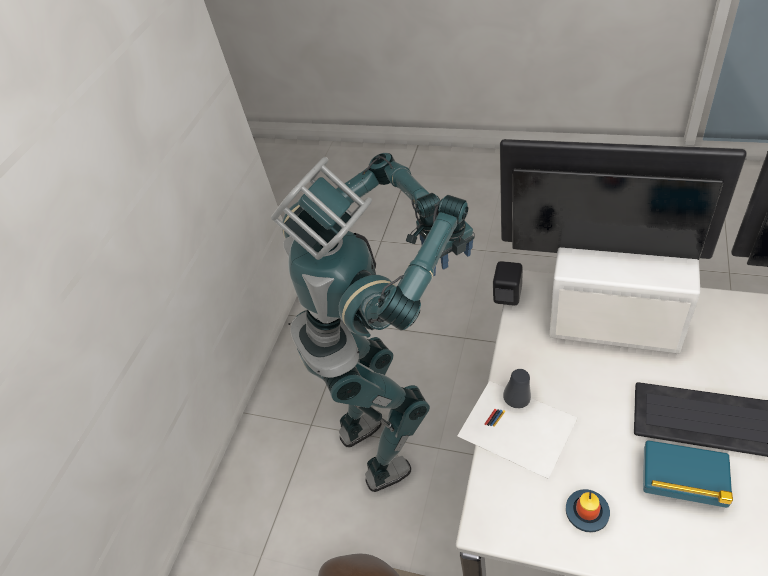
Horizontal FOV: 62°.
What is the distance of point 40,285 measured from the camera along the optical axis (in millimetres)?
1804

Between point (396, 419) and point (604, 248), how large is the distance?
3.388 feet

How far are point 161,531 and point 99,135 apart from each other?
151.4cm

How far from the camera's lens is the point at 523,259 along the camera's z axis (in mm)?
3415

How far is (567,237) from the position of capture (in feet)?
6.346

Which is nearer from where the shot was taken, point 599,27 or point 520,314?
point 520,314

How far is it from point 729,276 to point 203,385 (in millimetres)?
2533

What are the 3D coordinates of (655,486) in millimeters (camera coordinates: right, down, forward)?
(712, 521, 1683)

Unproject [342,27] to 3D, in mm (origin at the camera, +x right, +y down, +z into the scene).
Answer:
(-249, -1565, 3852)

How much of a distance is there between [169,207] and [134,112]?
0.366 metres

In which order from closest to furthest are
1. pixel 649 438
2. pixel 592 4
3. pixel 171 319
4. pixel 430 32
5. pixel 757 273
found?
pixel 649 438 < pixel 171 319 < pixel 757 273 < pixel 592 4 < pixel 430 32

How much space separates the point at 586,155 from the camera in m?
1.730

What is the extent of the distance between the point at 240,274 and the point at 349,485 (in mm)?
1037

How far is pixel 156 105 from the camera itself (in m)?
2.198

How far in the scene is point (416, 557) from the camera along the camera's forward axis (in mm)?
2481

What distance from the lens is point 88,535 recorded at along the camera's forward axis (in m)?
2.104

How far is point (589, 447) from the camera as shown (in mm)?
1850

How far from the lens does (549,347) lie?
6.877ft

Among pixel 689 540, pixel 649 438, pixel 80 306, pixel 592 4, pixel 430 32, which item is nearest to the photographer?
pixel 689 540

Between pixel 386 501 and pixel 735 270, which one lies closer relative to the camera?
pixel 386 501

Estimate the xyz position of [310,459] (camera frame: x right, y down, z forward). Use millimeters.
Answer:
(-324, 755, 2824)

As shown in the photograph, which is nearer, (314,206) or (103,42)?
(314,206)

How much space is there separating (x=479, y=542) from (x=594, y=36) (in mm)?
2849
